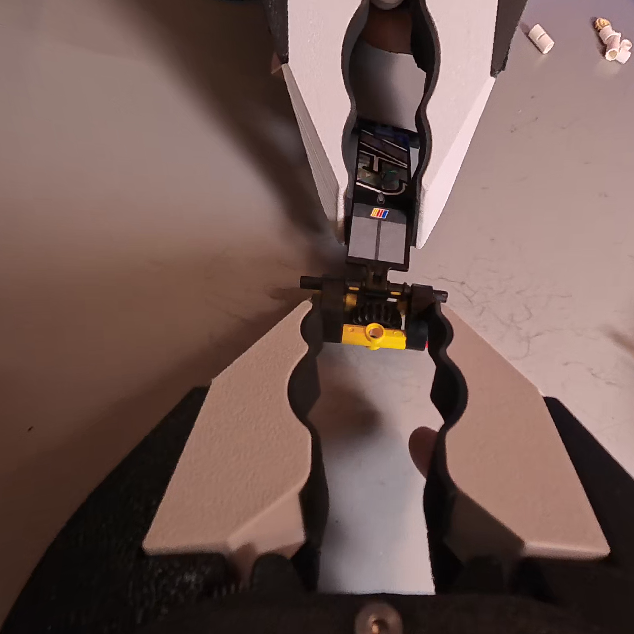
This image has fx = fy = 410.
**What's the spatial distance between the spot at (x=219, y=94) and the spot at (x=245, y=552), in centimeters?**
20.0 cm

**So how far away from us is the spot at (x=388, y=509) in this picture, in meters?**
0.145 m

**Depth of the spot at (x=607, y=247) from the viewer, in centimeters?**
20.6 cm

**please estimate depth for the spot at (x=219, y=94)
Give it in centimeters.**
20.5 cm

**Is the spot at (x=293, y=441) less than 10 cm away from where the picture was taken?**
Yes

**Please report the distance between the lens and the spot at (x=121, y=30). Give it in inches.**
8.2 in

